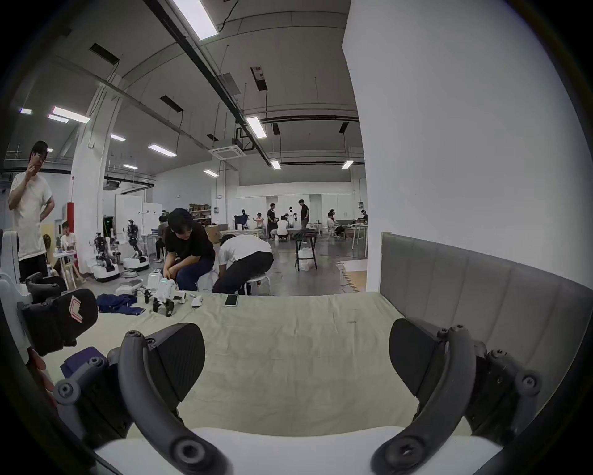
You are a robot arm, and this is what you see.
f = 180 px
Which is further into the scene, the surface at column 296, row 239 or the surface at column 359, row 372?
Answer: surface at column 296, row 239
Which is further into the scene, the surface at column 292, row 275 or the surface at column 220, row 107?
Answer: surface at column 220, row 107
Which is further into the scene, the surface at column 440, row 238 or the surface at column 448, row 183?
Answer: surface at column 440, row 238
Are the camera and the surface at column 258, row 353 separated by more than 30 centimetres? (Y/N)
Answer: Y
